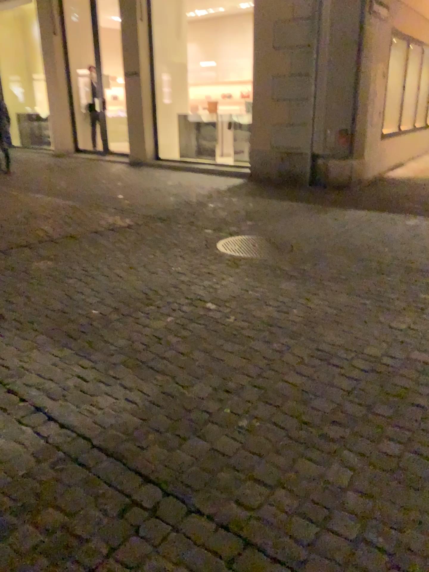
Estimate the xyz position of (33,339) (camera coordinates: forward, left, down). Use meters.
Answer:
(2.73, 1.03, 0.34)

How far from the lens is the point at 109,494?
166cm

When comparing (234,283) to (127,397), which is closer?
(127,397)

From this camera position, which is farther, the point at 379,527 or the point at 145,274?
the point at 145,274

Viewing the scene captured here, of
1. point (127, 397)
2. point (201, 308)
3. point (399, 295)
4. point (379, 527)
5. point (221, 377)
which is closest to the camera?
point (379, 527)

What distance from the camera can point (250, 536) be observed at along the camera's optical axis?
1509mm

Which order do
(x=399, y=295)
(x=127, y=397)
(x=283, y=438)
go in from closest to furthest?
(x=283, y=438), (x=127, y=397), (x=399, y=295)

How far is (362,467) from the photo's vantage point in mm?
1766

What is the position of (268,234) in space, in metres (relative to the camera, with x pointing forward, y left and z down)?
(4.91, -0.56, -0.46)

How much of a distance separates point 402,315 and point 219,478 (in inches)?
71.3

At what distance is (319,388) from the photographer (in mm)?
2236

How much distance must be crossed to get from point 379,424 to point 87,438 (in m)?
1.21

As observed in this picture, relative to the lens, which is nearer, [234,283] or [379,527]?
[379,527]

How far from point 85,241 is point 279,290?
2119mm

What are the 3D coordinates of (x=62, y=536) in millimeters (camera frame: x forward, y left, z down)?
(1497, 475, 807)

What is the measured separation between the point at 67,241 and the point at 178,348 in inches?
95.8

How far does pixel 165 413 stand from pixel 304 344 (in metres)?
0.93

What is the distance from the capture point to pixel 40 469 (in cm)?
177

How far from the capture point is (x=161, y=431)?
1972 millimetres

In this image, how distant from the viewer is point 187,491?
1672mm

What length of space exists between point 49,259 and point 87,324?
1.41 meters

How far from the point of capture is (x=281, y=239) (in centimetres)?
475

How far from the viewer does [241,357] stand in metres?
2.50
